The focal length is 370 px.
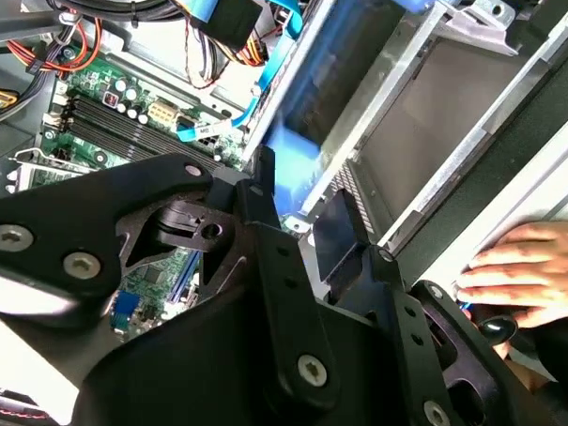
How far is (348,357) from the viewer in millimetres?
80

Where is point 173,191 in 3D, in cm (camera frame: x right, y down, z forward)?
(-2.9, -0.5, 9.5)

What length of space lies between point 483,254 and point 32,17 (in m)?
0.435

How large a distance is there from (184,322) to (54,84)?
0.296 meters

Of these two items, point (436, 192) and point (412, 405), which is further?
point (436, 192)

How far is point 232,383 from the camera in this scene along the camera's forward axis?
0.063m

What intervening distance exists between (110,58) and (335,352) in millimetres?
293

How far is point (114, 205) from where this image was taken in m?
0.081

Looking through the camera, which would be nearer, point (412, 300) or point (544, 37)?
point (412, 300)

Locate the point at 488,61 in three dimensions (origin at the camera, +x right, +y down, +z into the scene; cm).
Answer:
(10.7, -7.9, 19.5)

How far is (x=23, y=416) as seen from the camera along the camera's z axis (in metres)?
0.270

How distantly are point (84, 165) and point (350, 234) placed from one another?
27.5cm

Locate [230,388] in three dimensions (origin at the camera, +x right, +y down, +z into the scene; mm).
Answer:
(-9, 30, 62)

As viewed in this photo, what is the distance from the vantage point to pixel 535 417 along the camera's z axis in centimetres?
8.5

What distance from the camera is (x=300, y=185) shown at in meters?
0.181

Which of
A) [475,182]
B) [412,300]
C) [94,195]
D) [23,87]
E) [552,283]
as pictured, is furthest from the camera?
[552,283]

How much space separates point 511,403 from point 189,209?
9.1 cm

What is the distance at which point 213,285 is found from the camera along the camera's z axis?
0.349 feet

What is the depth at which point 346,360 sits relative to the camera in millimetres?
79

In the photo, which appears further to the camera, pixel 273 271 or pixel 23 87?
pixel 23 87

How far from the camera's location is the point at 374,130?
1.057ft

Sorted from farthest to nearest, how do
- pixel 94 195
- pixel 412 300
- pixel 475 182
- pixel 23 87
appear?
pixel 23 87
pixel 475 182
pixel 412 300
pixel 94 195

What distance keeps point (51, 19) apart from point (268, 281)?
26.3cm
